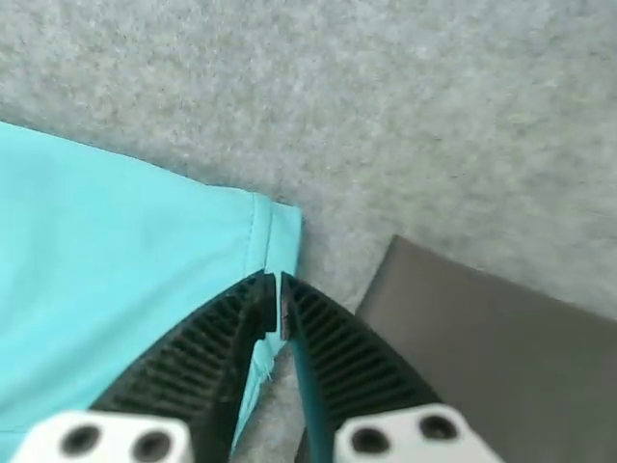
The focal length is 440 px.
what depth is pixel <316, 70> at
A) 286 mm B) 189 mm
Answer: B) 189 mm
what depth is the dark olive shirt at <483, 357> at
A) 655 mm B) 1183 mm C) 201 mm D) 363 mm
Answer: C) 201 mm
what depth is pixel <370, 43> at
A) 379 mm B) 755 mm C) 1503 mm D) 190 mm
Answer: D) 190 mm
